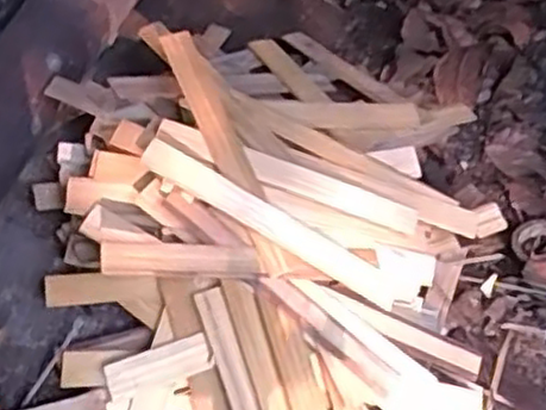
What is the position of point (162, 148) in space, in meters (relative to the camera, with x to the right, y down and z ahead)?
(-0.087, -0.044, 0.637)

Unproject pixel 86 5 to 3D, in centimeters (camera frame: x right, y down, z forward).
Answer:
(-19.0, -20.3, 83.3)

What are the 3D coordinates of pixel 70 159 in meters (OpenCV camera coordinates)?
(-0.190, -0.043, 0.764)

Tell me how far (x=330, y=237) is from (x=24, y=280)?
0.896ft

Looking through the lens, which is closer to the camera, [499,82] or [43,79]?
[43,79]

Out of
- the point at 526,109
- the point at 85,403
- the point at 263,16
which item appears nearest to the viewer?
the point at 85,403

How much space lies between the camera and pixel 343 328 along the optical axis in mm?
639

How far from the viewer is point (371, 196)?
0.685m

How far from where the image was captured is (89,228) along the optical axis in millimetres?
652

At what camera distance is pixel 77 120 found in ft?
2.717

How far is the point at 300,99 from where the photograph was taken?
0.798 m

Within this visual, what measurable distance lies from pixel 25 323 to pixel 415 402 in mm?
330

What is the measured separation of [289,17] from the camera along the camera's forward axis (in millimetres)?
1060

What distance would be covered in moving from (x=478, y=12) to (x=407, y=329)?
1.864 ft

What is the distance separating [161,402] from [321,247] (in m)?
0.175

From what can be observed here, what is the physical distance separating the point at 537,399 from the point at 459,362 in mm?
80

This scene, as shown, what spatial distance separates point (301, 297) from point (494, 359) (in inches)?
7.53

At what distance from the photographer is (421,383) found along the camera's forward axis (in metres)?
0.646

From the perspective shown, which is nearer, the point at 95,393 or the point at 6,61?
the point at 95,393

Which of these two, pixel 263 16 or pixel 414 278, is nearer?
pixel 414 278

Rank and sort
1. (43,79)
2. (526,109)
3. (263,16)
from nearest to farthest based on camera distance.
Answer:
(43,79) < (526,109) < (263,16)

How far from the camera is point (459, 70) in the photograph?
93.5 cm

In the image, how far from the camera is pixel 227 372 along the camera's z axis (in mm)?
621
